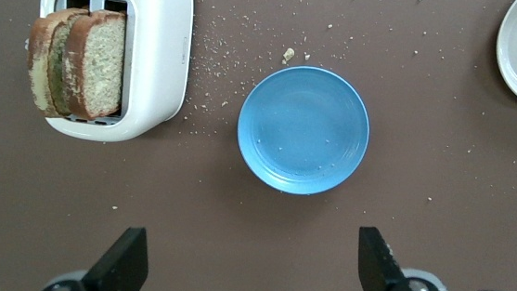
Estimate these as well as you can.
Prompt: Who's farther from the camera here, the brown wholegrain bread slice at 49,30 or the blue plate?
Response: the blue plate

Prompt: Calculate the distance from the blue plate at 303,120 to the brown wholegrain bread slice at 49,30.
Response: 13.9 inches

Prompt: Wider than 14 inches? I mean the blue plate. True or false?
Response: false

